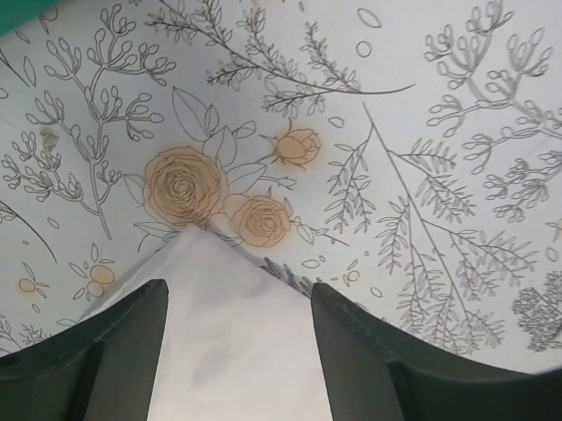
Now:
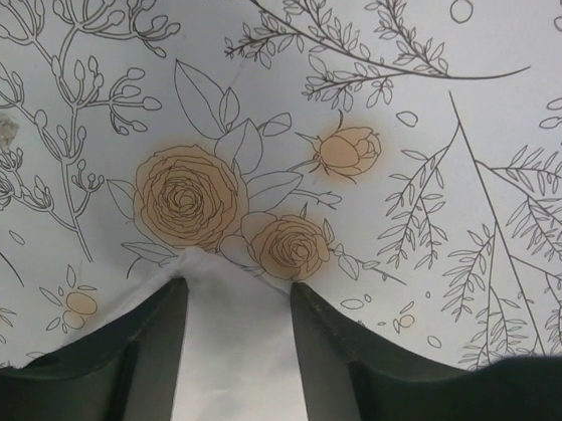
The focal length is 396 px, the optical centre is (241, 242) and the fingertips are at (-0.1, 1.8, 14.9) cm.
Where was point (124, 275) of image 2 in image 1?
[136, 249]
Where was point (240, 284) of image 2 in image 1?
[224, 254]
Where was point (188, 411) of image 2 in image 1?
[188, 364]
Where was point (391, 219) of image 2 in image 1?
[333, 195]
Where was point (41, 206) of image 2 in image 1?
[73, 197]
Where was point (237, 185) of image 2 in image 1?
[220, 175]
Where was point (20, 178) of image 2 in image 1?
[58, 176]
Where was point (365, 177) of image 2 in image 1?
[311, 165]
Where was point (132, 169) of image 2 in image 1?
[142, 165]
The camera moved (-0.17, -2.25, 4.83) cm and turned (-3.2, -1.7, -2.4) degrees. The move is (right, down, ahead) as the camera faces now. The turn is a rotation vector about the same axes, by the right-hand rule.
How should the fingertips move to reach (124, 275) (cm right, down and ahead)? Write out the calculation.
Match in image 1: (136, 249)
Lens distortion: small
Corrected for the turn = (136, 249) rotated by (3.2, 1.7, 2.4) degrees = (149, 223)
Shift in y = 223 - 275 = -52 px
Pixels from centre = 223 - 242 = -19 px
Depth = (focal length * move down - pixels from centre * move ahead) / shift = (396 * (-2.25) - (-19) * 4.83) / (-52) = (-891 - (-91.77)) / (-52) = -799.23 / (-52) = 15.4 cm
Right of the camera = (x - centre x) * depth / focal length = (124 - 241) * 15.4 / 396 = -4.5 cm
Down from the camera = (y - centre y) * depth / focal length = (275 - 242) * 15.4 / 396 = 1.3 cm
From the fingertips = (right, down, depth) - fingertips = (-4.5, 1.3, 15.4) - (-0.1, 1.8, 14.9) = (-4.4, -0.5, 0.5) cm
Between the fingers? maybe
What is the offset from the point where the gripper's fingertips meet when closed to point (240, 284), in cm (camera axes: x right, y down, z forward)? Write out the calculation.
Match in image 1: (224, 254)
Lens distortion: small
Corrected for the turn = (224, 254) rotated by (3.2, 1.7, 2.4) degrees = (236, 231)
Shift in y = 231 - 284 = -53 px
Pixels from centre = 231 - 242 = -11 px
Depth = (focal length * move down - pixels from centre * move ahead) / shift = (396 * (-2.25) - (-11) * 4.83) / (-53) = (-891 - (-53.13)) / (-53) = -837.87 / (-53) = 15.8 cm
Right of the camera = (x - centre x) * depth / focal length = (240 - 241) * 15.8 / 396 = 0.0 cm
Down from the camera = (y - centre y) * depth / focal length = (284 - 242) * 15.8 / 396 = 1.7 cm
From the fingertips = (right, down, depth) - fingertips = (0.0, 1.7, 15.8) - (-0.1, 1.8, 14.9) = (0.1, -0.1, 0.9) cm
Between the fingers? maybe
